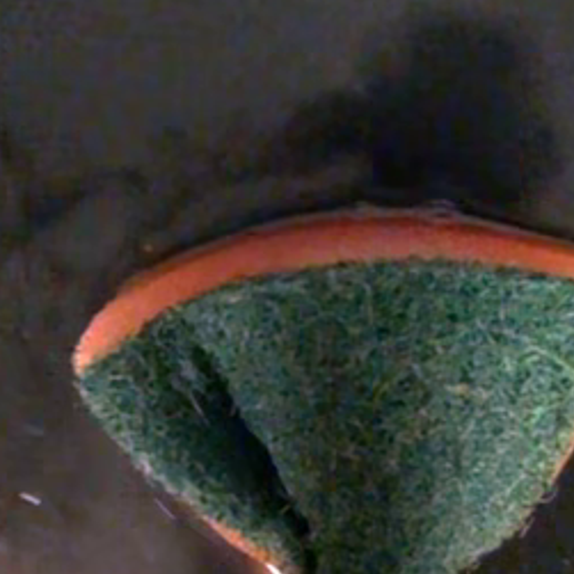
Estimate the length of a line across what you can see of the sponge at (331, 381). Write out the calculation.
True size ≈ 5.0 cm
Edge pixels: (173, 262), (522, 524)
Size in the image = sqrt((522 - 173)^2 + (524 - 262)^2) = 436 px
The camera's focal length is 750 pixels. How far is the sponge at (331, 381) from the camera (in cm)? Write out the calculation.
Depth = focal length * true size / size in the image = 750 * 5.0 / 436 = 8.6 cm
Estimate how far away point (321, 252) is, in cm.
8.2
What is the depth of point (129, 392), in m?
0.088
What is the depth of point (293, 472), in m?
0.082
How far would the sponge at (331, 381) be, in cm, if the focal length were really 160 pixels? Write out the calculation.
Depth = focal length * true size / size in the image = 160 * 5.0 / 436 = 1.8 cm
